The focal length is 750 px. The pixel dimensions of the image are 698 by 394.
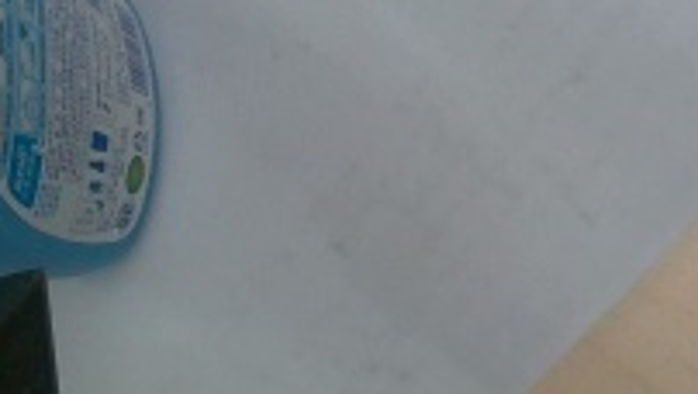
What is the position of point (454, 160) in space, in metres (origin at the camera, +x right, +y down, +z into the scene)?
(0.030, -0.010, 0.221)

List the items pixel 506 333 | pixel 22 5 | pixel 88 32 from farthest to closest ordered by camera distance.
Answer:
pixel 506 333 → pixel 88 32 → pixel 22 5

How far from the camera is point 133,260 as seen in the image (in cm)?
22.8

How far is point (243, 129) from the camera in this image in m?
0.228

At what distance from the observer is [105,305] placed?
0.747ft

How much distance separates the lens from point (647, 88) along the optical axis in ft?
0.714

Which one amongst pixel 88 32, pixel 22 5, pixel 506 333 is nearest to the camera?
pixel 22 5

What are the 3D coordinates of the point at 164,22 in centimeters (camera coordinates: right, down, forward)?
(-5.7, -5.3, 23.2)

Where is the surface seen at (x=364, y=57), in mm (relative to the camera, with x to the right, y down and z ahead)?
(4, -41, 226)

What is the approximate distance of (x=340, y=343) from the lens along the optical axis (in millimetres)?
220

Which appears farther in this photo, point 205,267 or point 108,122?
point 205,267

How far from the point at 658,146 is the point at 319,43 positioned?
0.332ft

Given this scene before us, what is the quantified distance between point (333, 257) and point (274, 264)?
1.8 cm

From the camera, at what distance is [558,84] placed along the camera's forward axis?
22.0 centimetres

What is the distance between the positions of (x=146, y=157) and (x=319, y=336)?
7.2cm

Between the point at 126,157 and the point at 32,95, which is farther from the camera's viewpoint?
the point at 126,157

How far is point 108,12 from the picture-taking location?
0.653 feet

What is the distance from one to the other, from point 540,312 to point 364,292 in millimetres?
51

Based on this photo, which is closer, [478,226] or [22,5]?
[22,5]

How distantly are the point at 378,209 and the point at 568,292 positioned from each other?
0.059m

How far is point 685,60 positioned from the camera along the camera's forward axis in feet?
0.713

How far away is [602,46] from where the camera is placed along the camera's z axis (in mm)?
220
